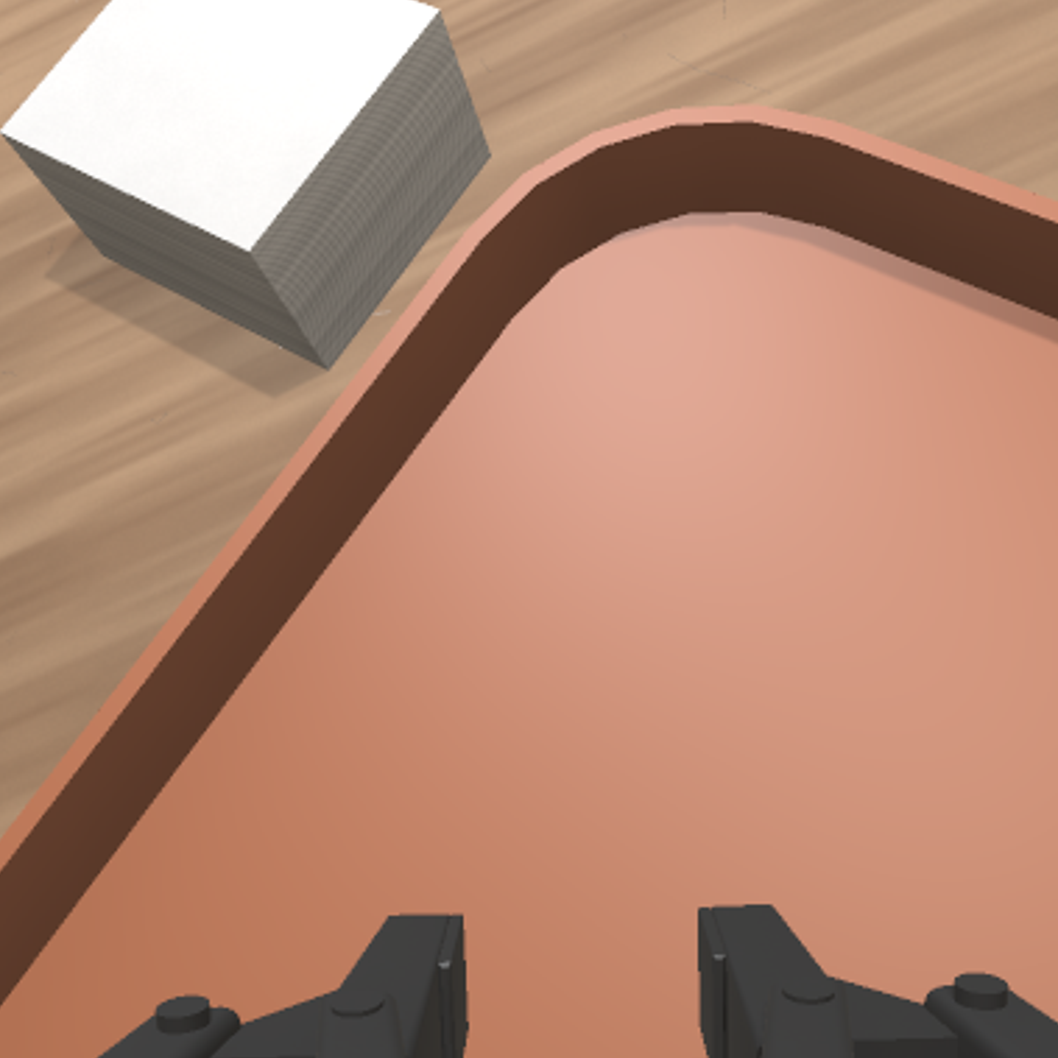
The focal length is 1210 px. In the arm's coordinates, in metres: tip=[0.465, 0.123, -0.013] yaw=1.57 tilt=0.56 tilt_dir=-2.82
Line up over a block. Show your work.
Block: at (258, 135)
Spot straight below the gripper: (641, 1006)
Offset right in the picture ≈ -0.057 m
Offset up in the picture ≈ 0.146 m
Picture right, in the arm's axes = (cos(yaw), sin(yaw)) = (cos(1.57), sin(1.57)) = (0.001, 1.000)
Picture up, in the arm's axes = (-sin(yaw), cos(yaw)) = (-1.000, 0.001)
Move = offset right × picture right + offset up × picture up = -0.057 × (0.001, 1.000) + 0.146 × (-1.000, 0.001) = (-0.146, -0.057) m
Target = tip + move = (0.465, 0.123) + (-0.146, -0.057) = (0.319, 0.066) m
Length of the move = √((-0.146)² + (-0.057)²) = 0.157 m
Lined up already (within 0.02 m)? 0.157 ≥ 0.02, so no
